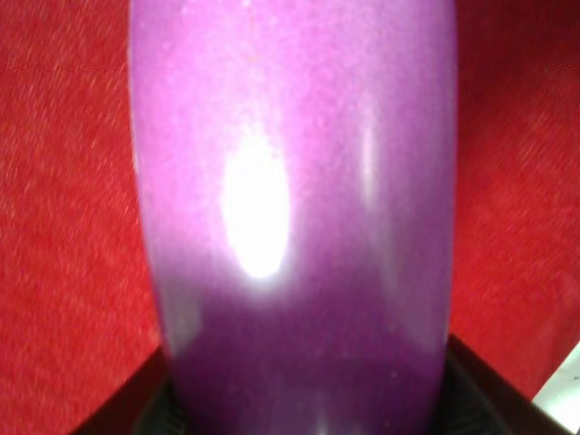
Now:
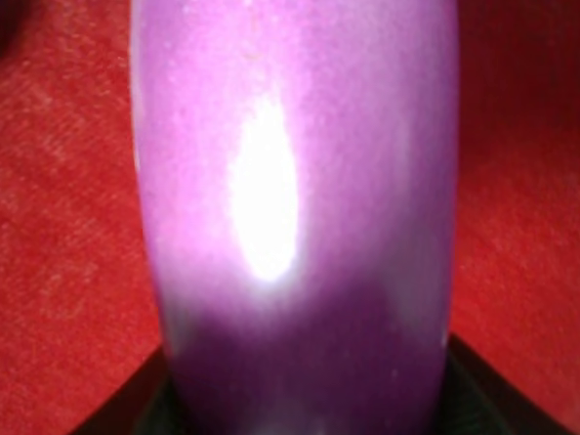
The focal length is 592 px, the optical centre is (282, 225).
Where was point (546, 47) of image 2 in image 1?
hidden
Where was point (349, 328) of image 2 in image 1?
moved
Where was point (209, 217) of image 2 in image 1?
moved
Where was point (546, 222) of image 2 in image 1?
hidden
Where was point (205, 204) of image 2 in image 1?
moved
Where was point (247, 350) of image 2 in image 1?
moved
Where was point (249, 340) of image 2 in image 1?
moved
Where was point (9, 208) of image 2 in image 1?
out of view
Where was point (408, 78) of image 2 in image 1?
moved
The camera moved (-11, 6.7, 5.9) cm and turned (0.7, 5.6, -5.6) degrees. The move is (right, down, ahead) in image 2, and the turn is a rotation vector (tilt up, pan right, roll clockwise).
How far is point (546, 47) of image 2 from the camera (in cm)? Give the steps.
Match in image 1: hidden, so can't triangulate
Depth ≈ 21.0 cm
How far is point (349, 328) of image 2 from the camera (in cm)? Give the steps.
Match in image 1: it moved, so can't triangulate
Depth ≈ 7.6 cm
